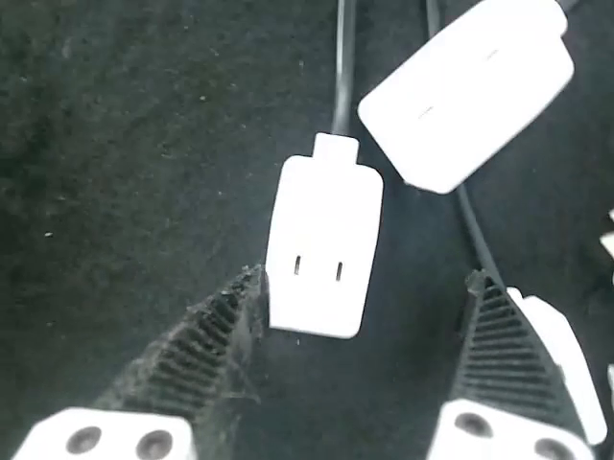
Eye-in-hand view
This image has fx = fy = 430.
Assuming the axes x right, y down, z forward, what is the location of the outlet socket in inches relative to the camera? (0.2, 0.3, 4.8)
